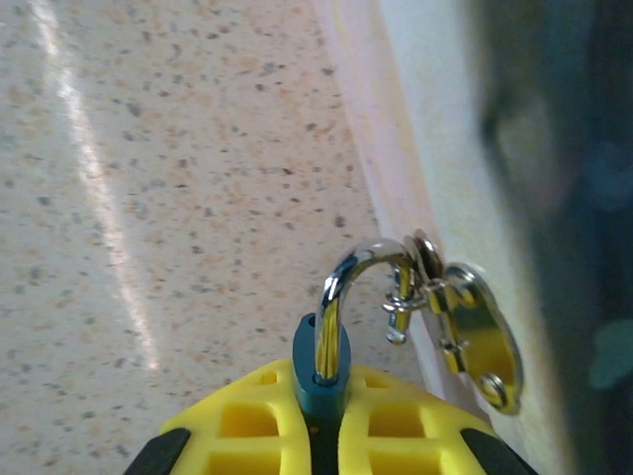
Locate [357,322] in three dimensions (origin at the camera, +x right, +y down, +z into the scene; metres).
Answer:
(0.013, 0.027, 0.132)

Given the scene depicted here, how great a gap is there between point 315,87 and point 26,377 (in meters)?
0.133

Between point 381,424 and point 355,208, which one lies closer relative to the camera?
point 381,424

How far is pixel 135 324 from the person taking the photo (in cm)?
12.6

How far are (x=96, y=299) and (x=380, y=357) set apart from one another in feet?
0.316

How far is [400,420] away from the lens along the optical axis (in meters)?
0.071

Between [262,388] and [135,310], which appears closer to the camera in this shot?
[262,388]

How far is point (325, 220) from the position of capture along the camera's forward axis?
125 mm

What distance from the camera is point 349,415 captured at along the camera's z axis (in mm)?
67

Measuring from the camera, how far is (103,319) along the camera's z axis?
125mm

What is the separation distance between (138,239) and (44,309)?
0.127 ft

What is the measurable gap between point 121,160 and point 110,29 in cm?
3.7

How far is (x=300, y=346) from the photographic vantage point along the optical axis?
0.077 metres

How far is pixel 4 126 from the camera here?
4.39 inches

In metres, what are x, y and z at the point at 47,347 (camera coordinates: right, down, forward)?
(-0.088, 0.035, 0.125)

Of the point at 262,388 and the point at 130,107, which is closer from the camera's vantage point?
the point at 262,388

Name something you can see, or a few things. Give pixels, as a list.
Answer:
- small metal hasp (478,332)

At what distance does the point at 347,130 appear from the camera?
0.393 feet
